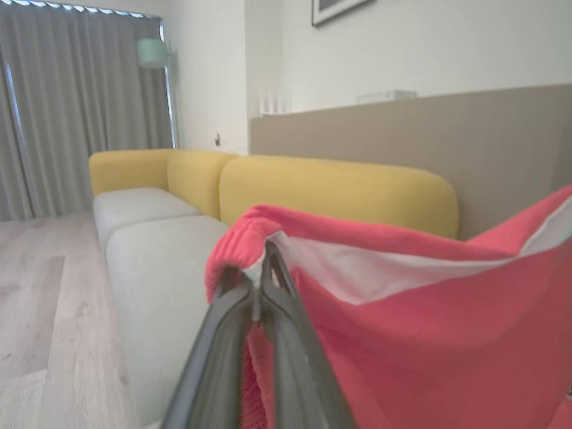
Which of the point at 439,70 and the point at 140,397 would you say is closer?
the point at 140,397

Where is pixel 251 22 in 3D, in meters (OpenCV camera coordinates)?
(-0.206, -1.154, 1.772)

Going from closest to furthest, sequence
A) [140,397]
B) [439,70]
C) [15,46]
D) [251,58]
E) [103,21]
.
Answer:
[140,397] → [439,70] → [251,58] → [15,46] → [103,21]

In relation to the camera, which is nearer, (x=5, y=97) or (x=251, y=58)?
(x=251, y=58)

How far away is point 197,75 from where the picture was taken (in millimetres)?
2506

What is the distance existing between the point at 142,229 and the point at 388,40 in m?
1.40

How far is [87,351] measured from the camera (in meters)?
1.00

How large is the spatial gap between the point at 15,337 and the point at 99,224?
80.7 centimetres

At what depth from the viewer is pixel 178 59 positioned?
114.30 inches

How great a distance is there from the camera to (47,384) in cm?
83.6

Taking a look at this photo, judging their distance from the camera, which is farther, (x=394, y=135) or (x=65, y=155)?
(x=65, y=155)

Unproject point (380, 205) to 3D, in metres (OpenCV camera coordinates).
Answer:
(0.243, -0.023, 0.787)

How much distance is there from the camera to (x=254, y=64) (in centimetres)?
183.6

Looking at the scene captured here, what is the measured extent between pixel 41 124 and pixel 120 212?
2.04m

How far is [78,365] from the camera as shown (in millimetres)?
921

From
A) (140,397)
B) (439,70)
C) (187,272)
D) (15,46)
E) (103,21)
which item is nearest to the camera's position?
(140,397)

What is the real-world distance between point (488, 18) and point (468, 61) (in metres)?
0.14

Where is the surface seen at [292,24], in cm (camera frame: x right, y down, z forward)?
(3.7, -117.7, 184.5)

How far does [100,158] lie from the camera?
2399 mm

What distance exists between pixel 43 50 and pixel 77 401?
10.875ft

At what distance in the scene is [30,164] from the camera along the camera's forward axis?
2673mm

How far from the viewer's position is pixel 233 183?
57.66 inches

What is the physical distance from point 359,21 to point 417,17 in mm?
314
